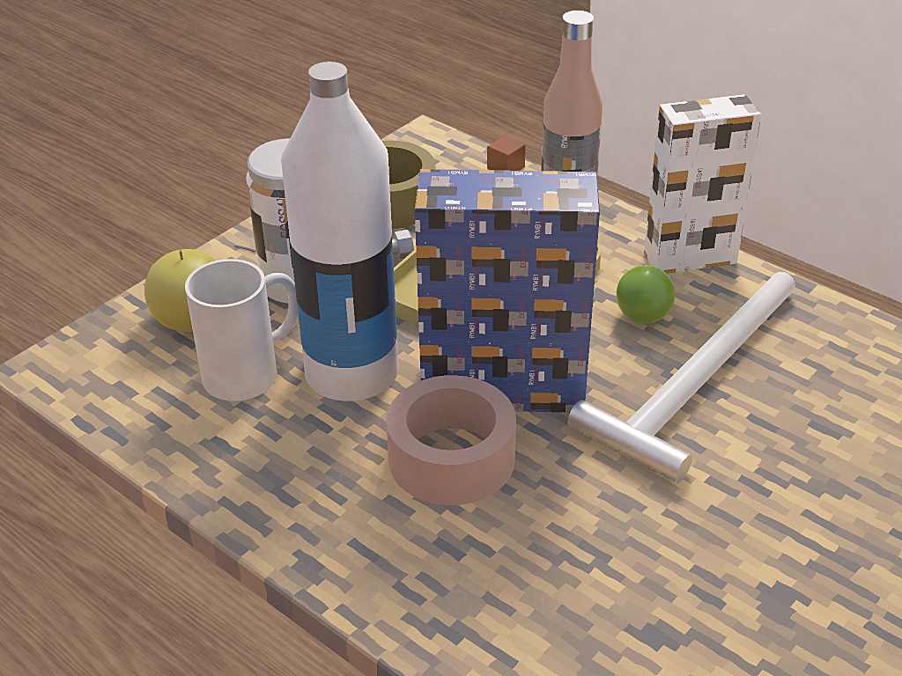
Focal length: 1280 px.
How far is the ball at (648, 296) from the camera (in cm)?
119.3
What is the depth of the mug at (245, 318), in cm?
116.8
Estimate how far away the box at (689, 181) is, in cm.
125.4
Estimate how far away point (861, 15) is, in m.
2.483
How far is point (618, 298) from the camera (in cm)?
123.0
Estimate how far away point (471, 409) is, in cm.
111.7
